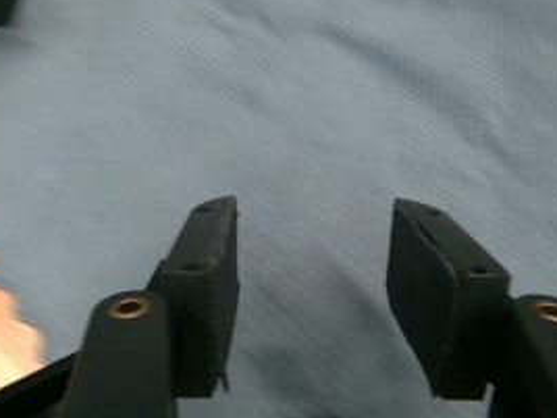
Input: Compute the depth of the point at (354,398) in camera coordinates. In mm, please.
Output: around 104 mm
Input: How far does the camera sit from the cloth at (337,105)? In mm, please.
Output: around 150 mm
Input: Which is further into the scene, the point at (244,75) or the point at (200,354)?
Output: the point at (244,75)
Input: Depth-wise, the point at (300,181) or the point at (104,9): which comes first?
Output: the point at (300,181)
